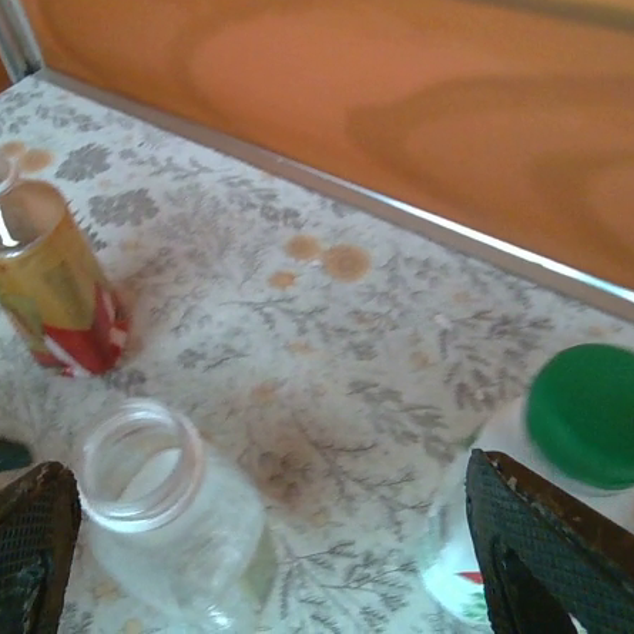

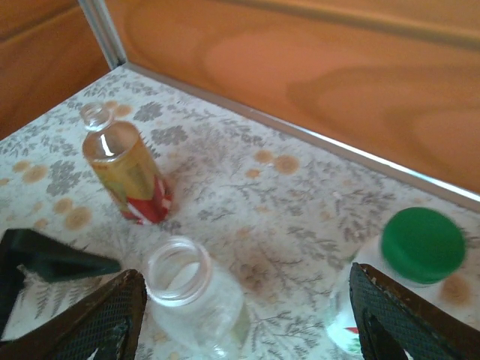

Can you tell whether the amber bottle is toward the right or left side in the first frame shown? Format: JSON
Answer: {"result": "left"}
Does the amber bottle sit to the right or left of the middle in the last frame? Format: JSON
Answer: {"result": "left"}
